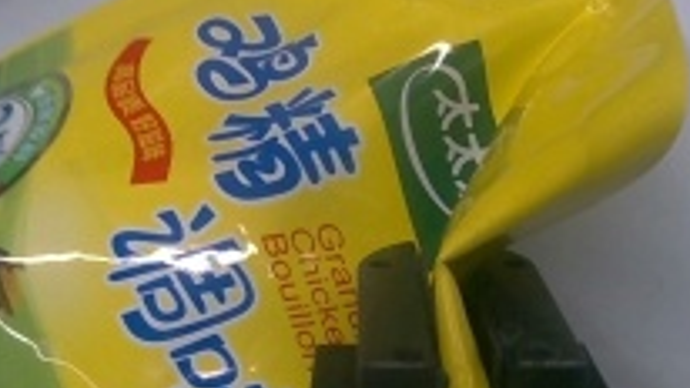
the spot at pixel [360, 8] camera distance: 11 centimetres.
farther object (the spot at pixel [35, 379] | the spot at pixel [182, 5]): The spot at pixel [182, 5].
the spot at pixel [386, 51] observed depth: 10 centimetres.
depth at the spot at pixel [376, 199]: 9 centimetres.
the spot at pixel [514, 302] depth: 8 centimetres.
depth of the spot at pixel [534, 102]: 9 centimetres.
